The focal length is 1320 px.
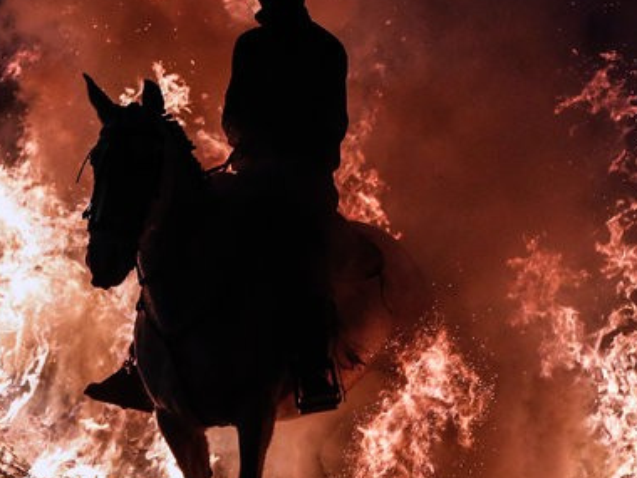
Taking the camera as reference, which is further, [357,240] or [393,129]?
[393,129]

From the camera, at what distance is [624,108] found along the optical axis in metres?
12.1

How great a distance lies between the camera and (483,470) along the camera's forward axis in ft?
32.1

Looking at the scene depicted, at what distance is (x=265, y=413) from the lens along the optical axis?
7.59 meters

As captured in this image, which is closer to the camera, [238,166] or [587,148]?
[238,166]

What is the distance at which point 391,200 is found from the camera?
1133 cm

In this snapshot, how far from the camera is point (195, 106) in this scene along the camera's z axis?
38.5 ft

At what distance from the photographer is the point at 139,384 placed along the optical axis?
8.38m

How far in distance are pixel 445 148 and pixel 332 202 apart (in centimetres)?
367

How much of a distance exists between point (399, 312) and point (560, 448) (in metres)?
1.87

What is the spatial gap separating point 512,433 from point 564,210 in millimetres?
2220

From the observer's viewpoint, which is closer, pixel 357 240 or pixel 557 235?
pixel 357 240

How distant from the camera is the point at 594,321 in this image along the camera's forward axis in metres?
11.3

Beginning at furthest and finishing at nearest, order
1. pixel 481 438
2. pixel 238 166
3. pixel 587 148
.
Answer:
pixel 587 148 > pixel 481 438 > pixel 238 166

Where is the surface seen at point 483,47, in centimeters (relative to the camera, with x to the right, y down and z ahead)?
(148, -171, 1199)

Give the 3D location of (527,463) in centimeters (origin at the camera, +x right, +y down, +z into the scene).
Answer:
(154, 166, 990)

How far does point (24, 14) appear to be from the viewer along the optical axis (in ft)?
40.8

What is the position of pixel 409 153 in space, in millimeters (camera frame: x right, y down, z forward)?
(788, -740, 11529)

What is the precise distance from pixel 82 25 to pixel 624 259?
5.30 metres

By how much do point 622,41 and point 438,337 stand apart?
500 cm

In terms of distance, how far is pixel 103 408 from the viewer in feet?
34.8

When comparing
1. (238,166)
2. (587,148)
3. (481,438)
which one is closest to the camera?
(238,166)

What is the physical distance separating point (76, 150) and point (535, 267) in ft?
14.0
